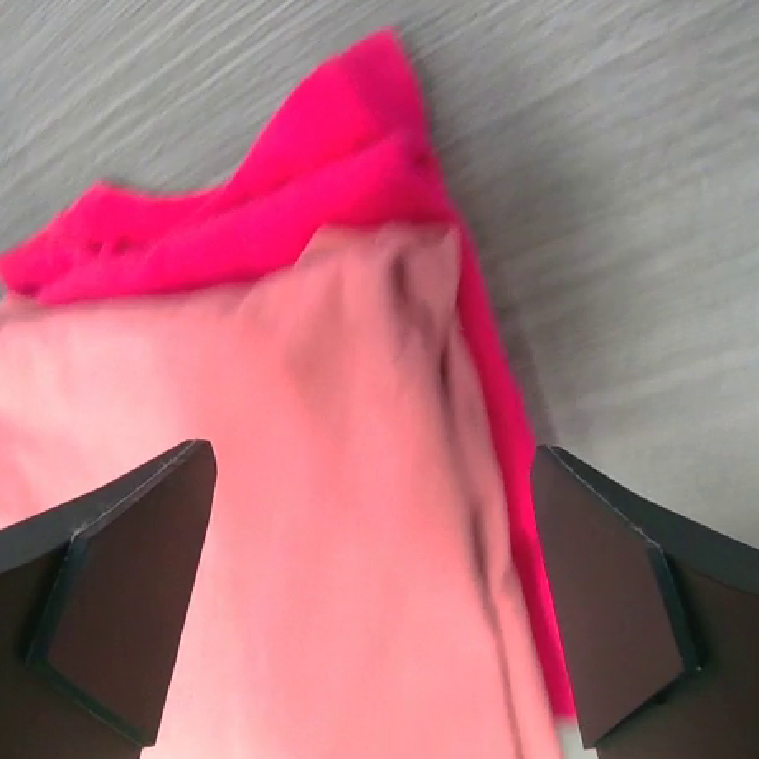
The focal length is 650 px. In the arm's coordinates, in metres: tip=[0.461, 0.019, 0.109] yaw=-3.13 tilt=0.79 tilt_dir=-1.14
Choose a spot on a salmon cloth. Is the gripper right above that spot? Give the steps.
Salmon cloth: at (264, 484)
Spot straight below the gripper: (422, 424)
Gap right in the picture ≈ -0.052 m
Gap up in the picture ≈ -0.024 m
Picture right, in the arm's axes = (cos(yaw), sin(yaw)) = (cos(-3.13), sin(-3.13)) = (-1.000, -0.012)
Picture up, in the arm's axes = (-sin(yaw), cos(yaw)) = (0.012, -1.000)
Move = gap right × picture right + gap up × picture up = -0.052 × (-1.000, -0.012) + (-0.024) × (0.012, -1.000) = (0.052, 0.025) m
Target = tip + move = (0.461, 0.019) + (0.052, 0.025) = (0.513, 0.044) m
Distance to move = √(0.052² + 0.025²) = 0.058 m
Lined up (within 0.02 m)? 0.058 ≥ 0.02, so no
